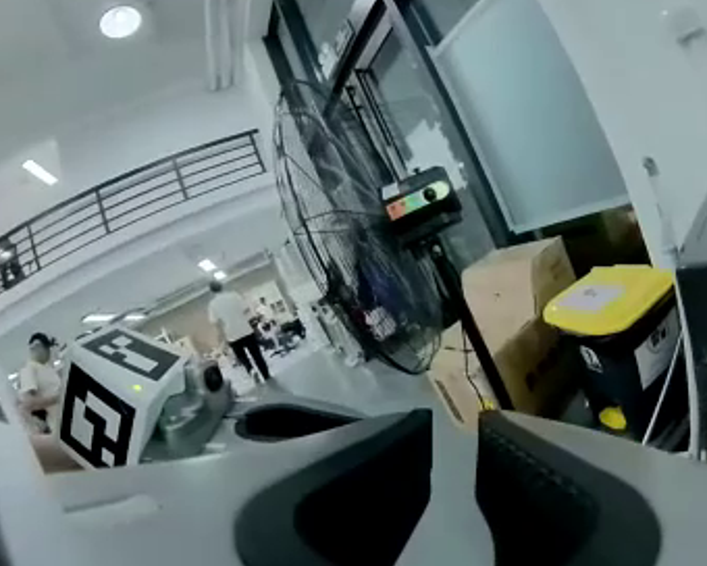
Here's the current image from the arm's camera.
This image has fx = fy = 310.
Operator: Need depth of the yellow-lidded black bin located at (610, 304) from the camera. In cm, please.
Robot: 72.6 cm from the camera.
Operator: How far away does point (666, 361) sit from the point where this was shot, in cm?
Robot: I'd estimate 66.8 cm.
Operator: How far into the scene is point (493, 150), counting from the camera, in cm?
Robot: Estimated at 158.5 cm.
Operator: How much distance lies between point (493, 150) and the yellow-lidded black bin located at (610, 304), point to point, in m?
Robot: approx 1.205 m
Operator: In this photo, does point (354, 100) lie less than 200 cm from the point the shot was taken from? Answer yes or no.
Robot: no
